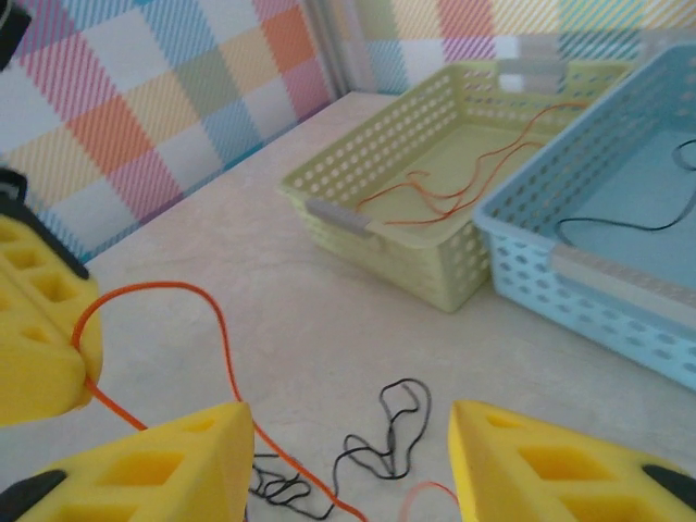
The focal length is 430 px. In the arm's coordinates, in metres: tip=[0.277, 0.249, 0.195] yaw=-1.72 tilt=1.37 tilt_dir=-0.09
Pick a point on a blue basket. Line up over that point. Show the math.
Blue basket: at (592, 305)
Going straight down, the gripper lands: below the image
Gap right in the image: about 0.114 m
Gap up in the image: about 0.134 m
Image right, in the arm's axes = (cos(yaw), sin(yaw)) = (cos(-1.72), sin(-1.72)) = (-0.149, -0.989)
Image up, in the arm's axes = (-sin(yaw), cos(yaw)) = (0.989, -0.149)
Move = gap right * image right + gap up * image up = 0.114 * (-0.149, -0.989) + 0.134 * (0.989, -0.149) = (0.116, -0.133) m
Target = tip + move = (0.277, 0.249) + (0.116, -0.133) = (0.393, 0.116) m
Length of the move = sqrt(0.116^2 + (-0.133)^2) = 0.176 m
Already lined up (within 0.02 m)? 0.176 >= 0.02, so no
